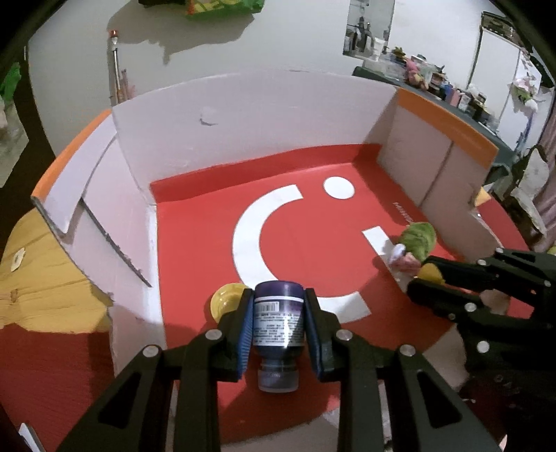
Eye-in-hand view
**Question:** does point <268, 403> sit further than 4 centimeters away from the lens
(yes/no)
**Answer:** Yes

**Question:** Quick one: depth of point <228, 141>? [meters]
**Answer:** Approximately 0.167 meters

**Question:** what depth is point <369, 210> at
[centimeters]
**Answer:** Approximately 19.1 centimeters

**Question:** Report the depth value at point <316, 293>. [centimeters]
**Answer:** Approximately 14.1 centimeters

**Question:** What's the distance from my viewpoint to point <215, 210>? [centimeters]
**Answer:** Approximately 18.2 centimeters

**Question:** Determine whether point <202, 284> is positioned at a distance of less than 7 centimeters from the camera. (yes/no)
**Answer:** No

